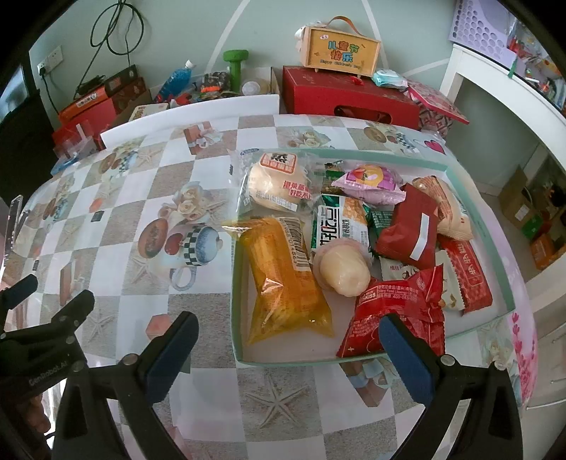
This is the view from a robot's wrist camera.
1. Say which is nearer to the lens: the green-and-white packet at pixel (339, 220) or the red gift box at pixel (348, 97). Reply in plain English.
Between the green-and-white packet at pixel (339, 220) and the red gift box at pixel (348, 97), the lens is nearest to the green-and-white packet.
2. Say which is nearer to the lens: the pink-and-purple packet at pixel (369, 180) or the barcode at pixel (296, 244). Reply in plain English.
Between the pink-and-purple packet at pixel (369, 180) and the barcode at pixel (296, 244), the lens is nearest to the barcode.
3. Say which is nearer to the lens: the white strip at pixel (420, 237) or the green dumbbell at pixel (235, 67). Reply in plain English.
Between the white strip at pixel (420, 237) and the green dumbbell at pixel (235, 67), the lens is nearest to the white strip.
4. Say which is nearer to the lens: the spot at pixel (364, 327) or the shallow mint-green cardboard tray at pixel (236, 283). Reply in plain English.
Between the spot at pixel (364, 327) and the shallow mint-green cardboard tray at pixel (236, 283), the lens is nearest to the spot at pixel (364, 327).
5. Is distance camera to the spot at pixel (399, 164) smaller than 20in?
yes
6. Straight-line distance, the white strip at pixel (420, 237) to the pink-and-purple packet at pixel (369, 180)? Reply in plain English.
Measured in 3D, the distance from the white strip at pixel (420, 237) to the pink-and-purple packet at pixel (369, 180) is 6.8cm.
